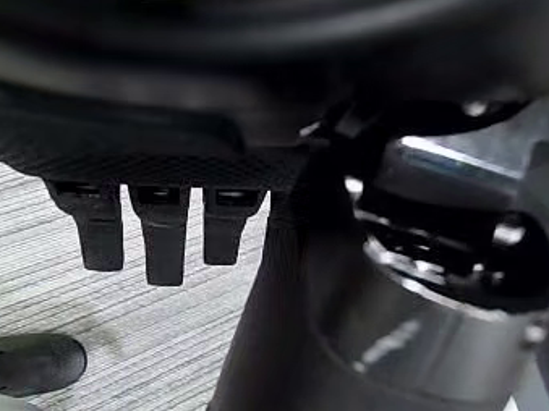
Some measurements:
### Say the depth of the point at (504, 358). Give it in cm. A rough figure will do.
6 centimetres

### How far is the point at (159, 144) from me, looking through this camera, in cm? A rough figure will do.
7 centimetres

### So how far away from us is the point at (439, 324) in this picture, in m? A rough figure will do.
0.06 metres

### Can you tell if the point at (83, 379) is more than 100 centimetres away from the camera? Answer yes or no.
no

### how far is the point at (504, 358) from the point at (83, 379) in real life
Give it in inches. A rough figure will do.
24 inches

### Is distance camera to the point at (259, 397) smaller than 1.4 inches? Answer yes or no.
no

